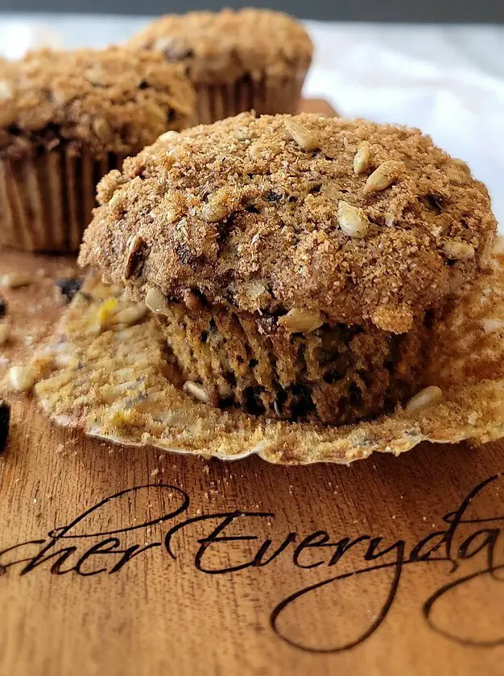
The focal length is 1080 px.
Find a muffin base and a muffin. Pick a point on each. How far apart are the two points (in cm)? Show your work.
Muffin base: at (296, 364), depth ≈ 23.6 cm
Muffin: at (295, 258), depth ≈ 22.1 cm
Offset across the image ≈ 2.2 cm
Depth offset = 23.6 − 22.1 = 1.5 cm
Straight-line distance = √(offset across the image² + depth offset²) = √(2.2² + 1.5²) = 2.7 cm
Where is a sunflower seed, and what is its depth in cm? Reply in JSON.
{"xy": [301, 320], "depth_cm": 22.2}
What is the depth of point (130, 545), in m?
0.212
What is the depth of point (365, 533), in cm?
21.3
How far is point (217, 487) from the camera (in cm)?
22.6
